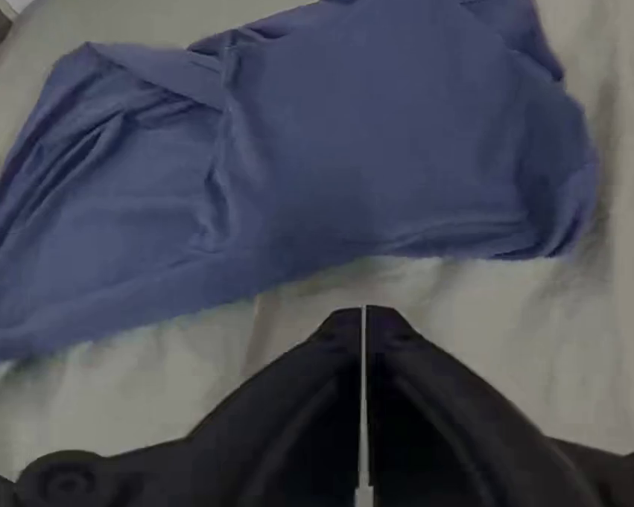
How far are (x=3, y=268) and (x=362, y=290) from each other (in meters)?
0.347

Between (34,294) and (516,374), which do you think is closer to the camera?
(516,374)

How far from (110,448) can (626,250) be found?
30.8 centimetres

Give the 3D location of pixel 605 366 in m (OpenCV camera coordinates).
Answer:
(0.122, 0.058, 0.157)

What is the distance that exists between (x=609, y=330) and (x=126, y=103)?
389 mm

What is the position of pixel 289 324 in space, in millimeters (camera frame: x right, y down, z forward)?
(-15, 38, 224)

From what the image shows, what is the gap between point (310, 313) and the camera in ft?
0.729

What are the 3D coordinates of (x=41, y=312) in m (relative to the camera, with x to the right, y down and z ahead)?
(-0.213, 0.058, 0.292)

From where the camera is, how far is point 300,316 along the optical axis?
22.4 centimetres

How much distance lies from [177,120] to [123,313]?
0.508 ft

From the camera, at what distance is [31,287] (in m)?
0.315

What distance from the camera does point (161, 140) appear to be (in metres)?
0.314

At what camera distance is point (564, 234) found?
176 mm

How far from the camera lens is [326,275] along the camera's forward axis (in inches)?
8.93

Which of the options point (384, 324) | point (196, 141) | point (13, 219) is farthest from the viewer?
point (13, 219)

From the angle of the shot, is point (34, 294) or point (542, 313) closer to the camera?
point (542, 313)

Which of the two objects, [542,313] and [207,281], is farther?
[207,281]

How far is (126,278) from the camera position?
0.888 feet

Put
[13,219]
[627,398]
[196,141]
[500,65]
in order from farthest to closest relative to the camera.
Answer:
1. [13,219]
2. [196,141]
3. [500,65]
4. [627,398]

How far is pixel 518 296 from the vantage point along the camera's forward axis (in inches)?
7.21

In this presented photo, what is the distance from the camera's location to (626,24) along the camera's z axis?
7.76 inches

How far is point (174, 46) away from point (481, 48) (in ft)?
1.049

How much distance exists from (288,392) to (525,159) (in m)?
0.169
